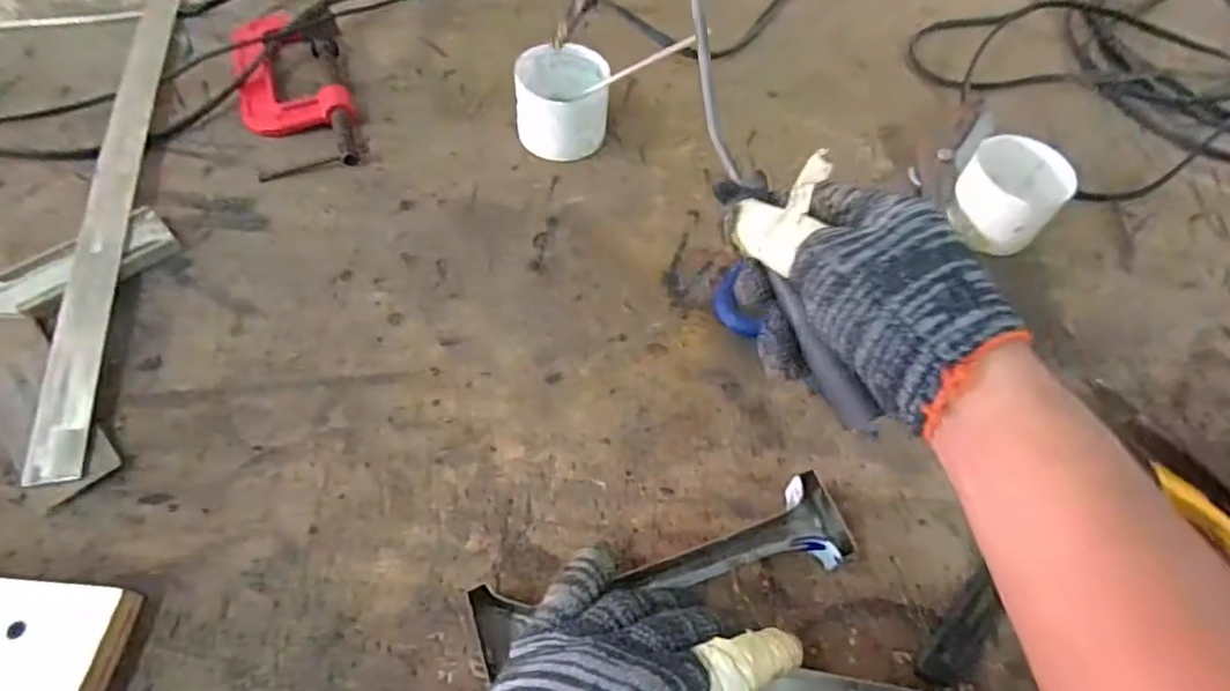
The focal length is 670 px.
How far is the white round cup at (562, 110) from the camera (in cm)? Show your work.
Endpoints: (565, 44), (565, 162)
Real size ≈ 8.5 cm
Size in the image = 162 − 44 = 118 px
Distance from the camera = focal length × real size ÷ size in the image = 670 × 8.5 ÷ 118 = 48.3 cm
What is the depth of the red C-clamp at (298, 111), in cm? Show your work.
Endpoints: (278, 11), (306, 172)
Real size ≈ 12.0 cm
Size in the image = √((306 − 278)² + (172 − 11)²) = 163 px
Distance from the camera = focal length × real size ÷ size in the image = 670 × 12.0 ÷ 163 = 49.3 cm
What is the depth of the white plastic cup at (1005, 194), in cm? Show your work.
Endpoints: (1051, 147), (965, 241)
Real size ≈ 8.9 cm
Size in the image = √((1051 − 965)² + (241 − 147)²) = 127 px
Distance from the camera = focal length × real size ÷ size in the image = 670 × 8.9 ÷ 127 = 47.0 cm
